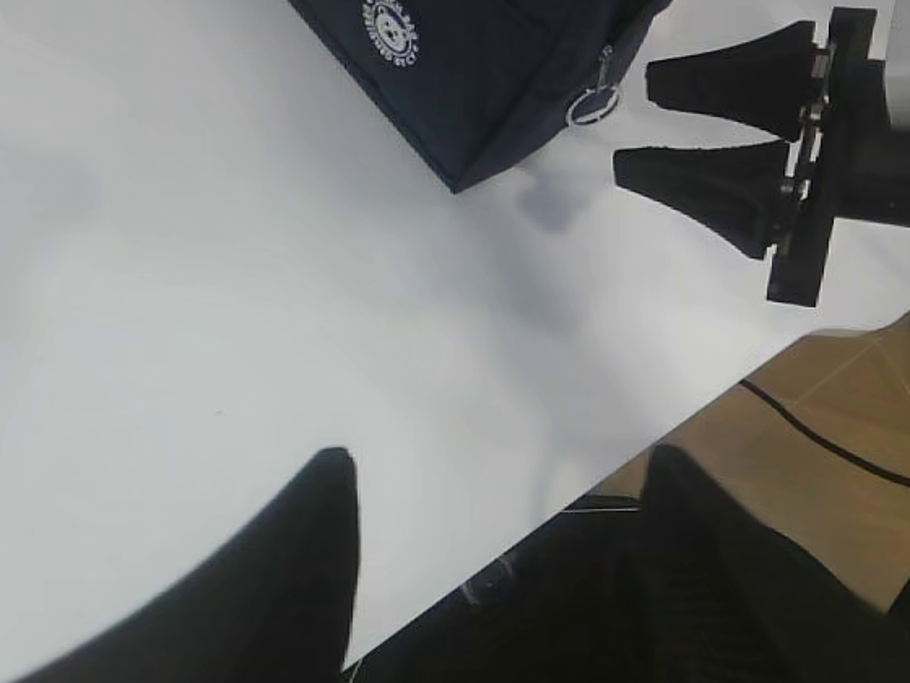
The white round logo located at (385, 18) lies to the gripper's left.
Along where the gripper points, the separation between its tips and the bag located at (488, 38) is twenty-five centimetres.
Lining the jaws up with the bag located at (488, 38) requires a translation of zero centimetres left and five centimetres up.
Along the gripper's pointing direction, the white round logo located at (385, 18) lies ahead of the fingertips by twenty-nine centimetres.
